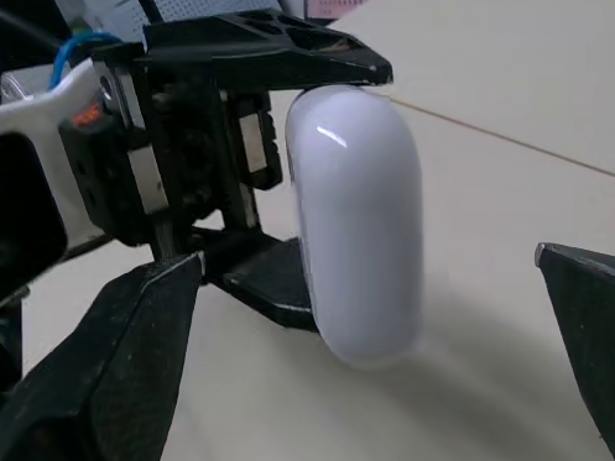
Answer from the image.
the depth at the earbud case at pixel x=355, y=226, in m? 0.082 m.
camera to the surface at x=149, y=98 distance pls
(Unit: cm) 13.8 cm.
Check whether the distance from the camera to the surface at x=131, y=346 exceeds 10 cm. No.
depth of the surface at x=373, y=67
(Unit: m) 0.097 m.
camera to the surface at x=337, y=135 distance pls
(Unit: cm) 8.0 cm.
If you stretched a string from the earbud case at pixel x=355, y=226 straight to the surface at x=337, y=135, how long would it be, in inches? 0.6 in.
